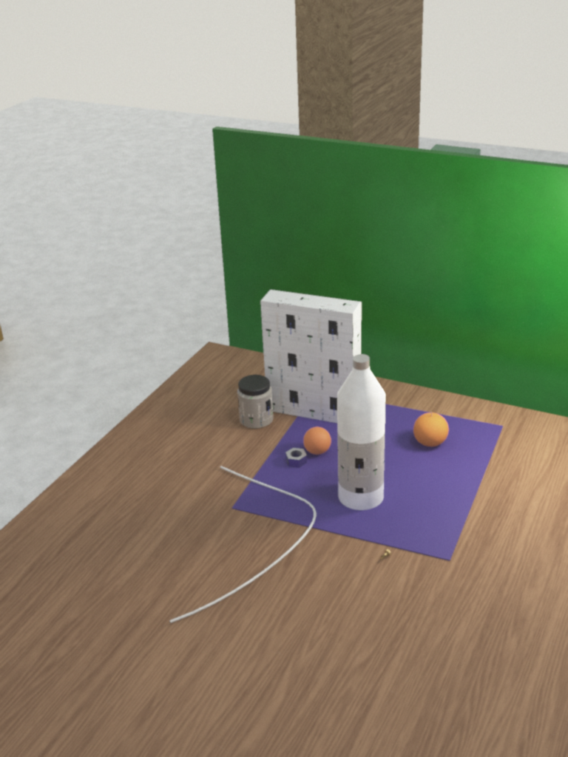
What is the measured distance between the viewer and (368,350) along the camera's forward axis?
2397 millimetres

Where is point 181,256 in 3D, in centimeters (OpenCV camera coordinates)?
(-51.0, -60.6, 482.3)

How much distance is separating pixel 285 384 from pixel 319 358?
0.365 ft

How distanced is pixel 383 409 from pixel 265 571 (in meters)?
0.360

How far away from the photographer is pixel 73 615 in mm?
1650

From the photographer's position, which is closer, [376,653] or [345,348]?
[376,653]

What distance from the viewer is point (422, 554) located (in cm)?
174.5

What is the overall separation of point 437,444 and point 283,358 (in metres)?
0.373

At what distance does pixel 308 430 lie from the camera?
6.588ft

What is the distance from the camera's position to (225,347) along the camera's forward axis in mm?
2425

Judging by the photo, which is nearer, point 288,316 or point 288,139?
point 288,316

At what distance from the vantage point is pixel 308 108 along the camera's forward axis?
2.944 metres

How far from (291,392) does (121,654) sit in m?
0.742

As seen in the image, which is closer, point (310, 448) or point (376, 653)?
point (376, 653)

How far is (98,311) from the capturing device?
14.253 ft

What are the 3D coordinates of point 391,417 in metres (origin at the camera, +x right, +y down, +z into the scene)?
(0.236, 0.085, 2.124)

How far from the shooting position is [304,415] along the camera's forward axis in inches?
84.01
